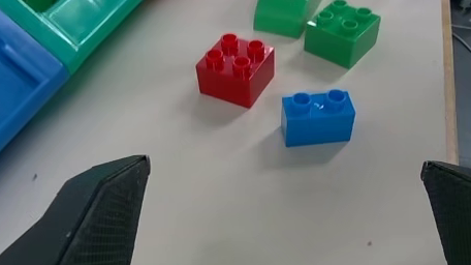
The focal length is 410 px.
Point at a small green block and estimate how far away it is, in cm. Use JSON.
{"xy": [343, 31], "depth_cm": 23.0}
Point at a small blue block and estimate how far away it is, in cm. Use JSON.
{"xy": [320, 118], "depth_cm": 18.8}
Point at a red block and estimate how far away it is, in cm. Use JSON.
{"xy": [234, 71], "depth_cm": 20.9}
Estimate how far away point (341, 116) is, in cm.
18.8
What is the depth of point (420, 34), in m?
0.259
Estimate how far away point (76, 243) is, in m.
0.064
